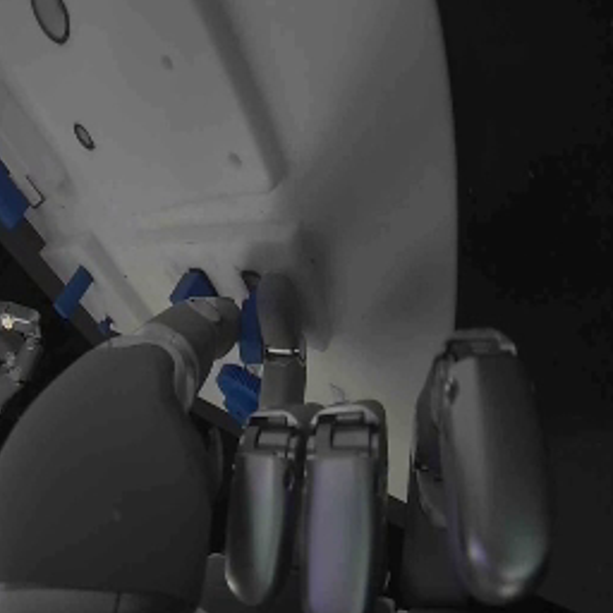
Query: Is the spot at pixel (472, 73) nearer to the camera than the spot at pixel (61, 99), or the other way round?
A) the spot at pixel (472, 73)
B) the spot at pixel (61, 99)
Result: A
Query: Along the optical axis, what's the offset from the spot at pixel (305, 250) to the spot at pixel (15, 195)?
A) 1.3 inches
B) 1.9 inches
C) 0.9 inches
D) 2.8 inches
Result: D
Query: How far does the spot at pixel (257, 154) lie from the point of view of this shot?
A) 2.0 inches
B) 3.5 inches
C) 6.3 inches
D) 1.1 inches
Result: B
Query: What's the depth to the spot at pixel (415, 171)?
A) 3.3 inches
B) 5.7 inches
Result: A
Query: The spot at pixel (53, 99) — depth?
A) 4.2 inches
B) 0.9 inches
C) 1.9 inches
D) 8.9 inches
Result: A
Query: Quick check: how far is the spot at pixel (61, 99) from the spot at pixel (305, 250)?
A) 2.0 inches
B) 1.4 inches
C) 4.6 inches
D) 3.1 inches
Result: C
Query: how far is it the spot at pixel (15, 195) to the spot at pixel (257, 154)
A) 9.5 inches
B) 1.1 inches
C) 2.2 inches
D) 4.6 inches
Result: A
